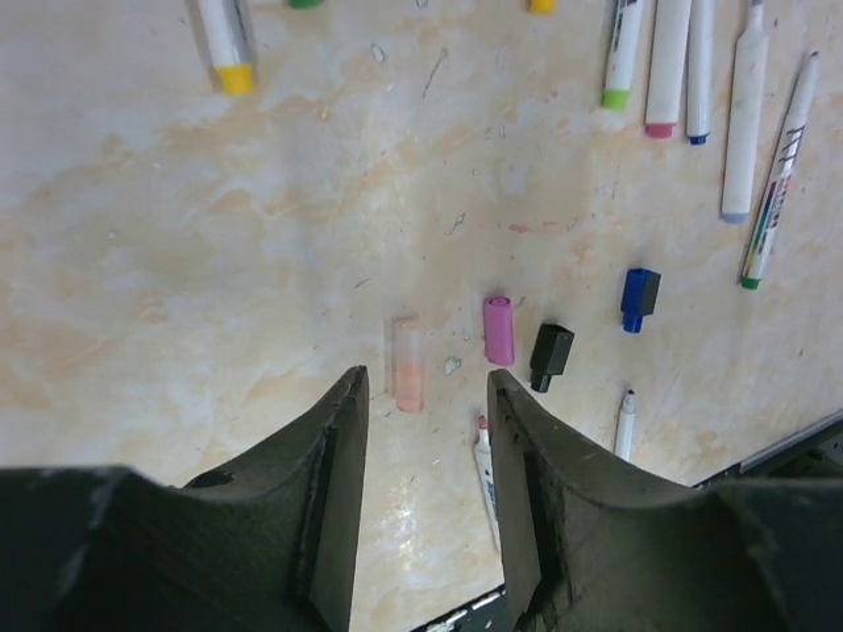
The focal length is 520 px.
Is the gripper going to be short of the light green cap at 613,98 even after moving 30 cm in the direction it points? -> No
how far left or right do the fingers have to go to be in line with the light green cap at 613,98 -> Right: 7.5 cm
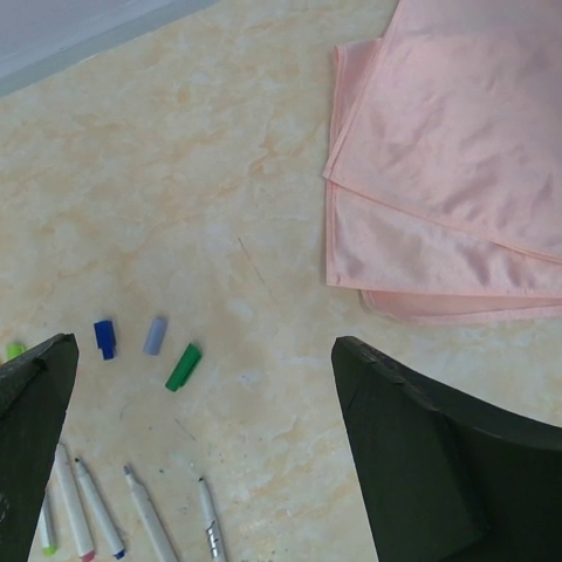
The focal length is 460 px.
Is the gripper going to be short of the blue cap at 156,334 even after moving 20 cm in the direction it points? -> No
how far left or right do the fingers have to go to be in line with the pink cloth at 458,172 -> Right: 20.1 cm
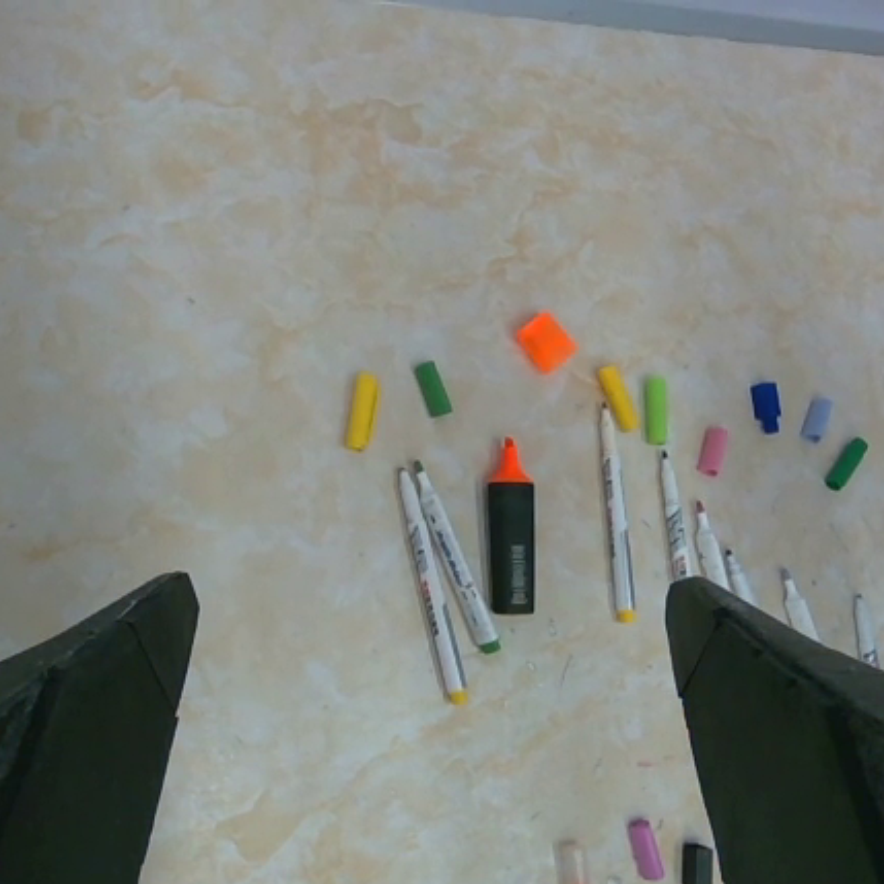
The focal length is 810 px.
Is the gripper going to be short of the purple cap at 639,829 even after moving 3 cm in the direction it points? -> Yes
how far left or right do the fingers have to go to be in line with the green cap at 429,380 -> Left: 0.3 cm
